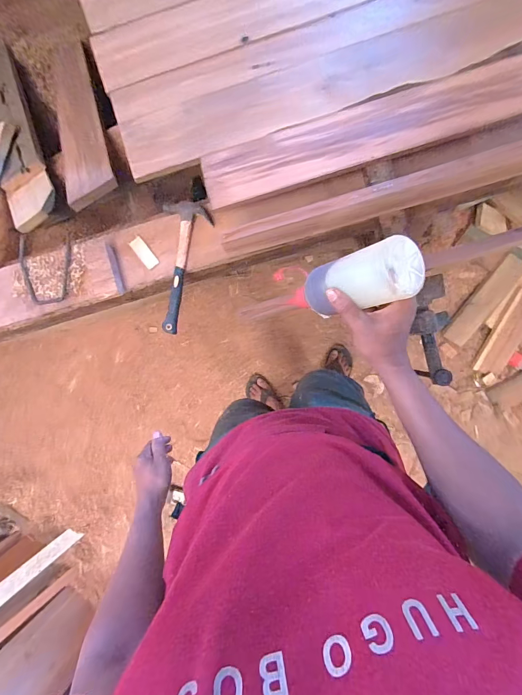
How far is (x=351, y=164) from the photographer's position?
2.144 feet

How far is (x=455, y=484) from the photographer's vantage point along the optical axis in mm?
375

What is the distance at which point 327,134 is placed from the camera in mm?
639

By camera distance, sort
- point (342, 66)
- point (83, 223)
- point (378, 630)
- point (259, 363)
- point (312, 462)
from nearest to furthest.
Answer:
1. point (378, 630)
2. point (312, 462)
3. point (342, 66)
4. point (83, 223)
5. point (259, 363)

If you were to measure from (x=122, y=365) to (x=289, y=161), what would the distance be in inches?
47.57

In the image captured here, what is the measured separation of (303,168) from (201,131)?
0.227 m

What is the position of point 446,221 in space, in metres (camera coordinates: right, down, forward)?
(0.689, -0.469, 1.272)

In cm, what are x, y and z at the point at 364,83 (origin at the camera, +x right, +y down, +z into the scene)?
(20.3, -51.8, 67.0)

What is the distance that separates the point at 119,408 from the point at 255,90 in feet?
4.444

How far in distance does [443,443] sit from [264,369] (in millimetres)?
1162

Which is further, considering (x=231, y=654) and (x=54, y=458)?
(x=54, y=458)

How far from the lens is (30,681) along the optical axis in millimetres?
1331

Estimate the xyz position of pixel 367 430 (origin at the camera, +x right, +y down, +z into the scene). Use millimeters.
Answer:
(155, 122, 498)

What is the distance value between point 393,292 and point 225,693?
0.345 meters

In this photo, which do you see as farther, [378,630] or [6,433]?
[6,433]

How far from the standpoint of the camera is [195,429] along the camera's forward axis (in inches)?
59.66

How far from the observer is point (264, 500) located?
0.968 ft

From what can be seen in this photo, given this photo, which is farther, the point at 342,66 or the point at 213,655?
the point at 342,66

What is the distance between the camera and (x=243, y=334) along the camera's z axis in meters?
1.527

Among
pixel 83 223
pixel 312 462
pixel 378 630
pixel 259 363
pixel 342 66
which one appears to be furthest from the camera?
pixel 259 363

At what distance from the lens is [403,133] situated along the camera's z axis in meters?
0.648

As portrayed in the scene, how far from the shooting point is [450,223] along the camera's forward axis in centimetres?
126.5

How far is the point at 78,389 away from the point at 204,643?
1.628 meters
